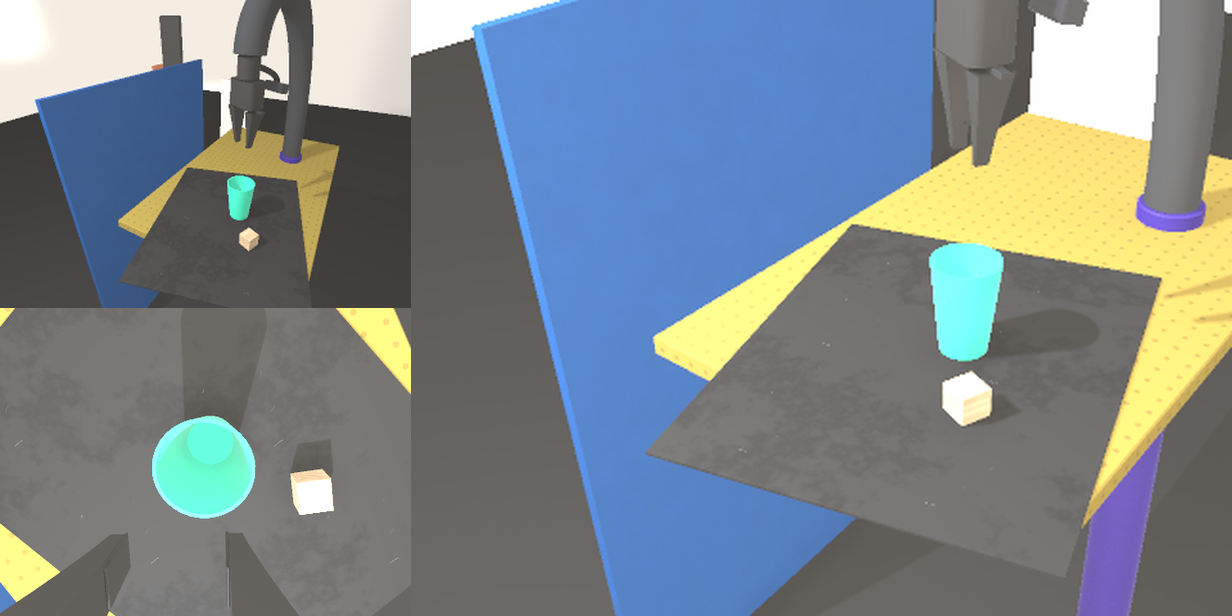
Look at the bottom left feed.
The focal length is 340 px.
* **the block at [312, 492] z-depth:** 0.340 metres
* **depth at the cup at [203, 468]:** 0.358 metres
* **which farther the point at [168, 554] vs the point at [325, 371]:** the point at [168, 554]
